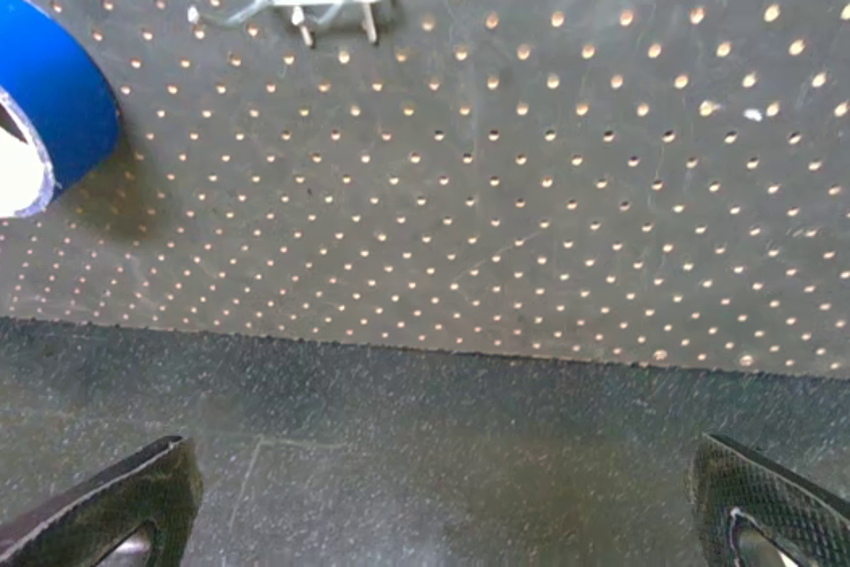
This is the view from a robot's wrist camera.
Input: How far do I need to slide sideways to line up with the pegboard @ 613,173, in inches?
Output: right: 3.0 in
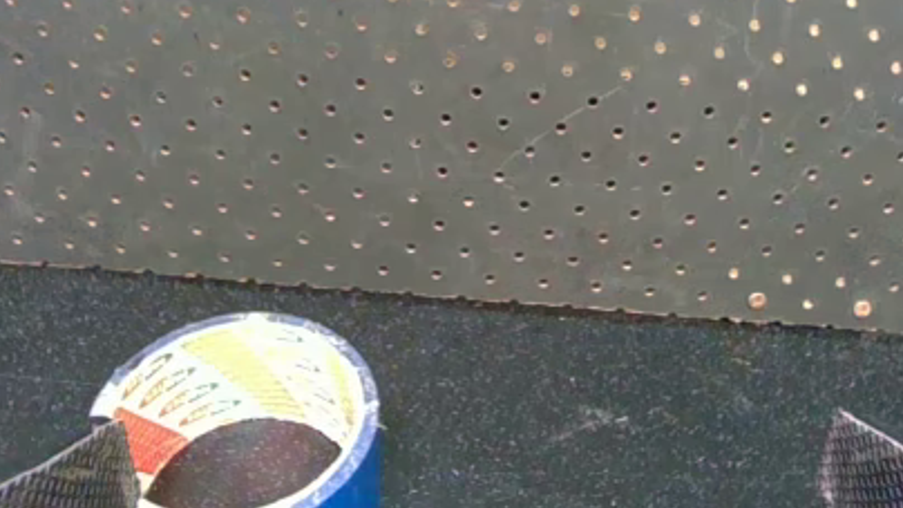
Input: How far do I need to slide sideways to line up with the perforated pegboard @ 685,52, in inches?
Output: right: 3.3 in
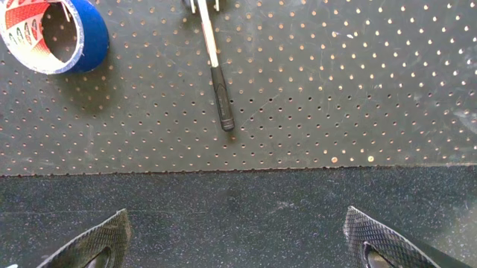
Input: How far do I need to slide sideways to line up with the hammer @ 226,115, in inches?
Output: left: 0.7 in
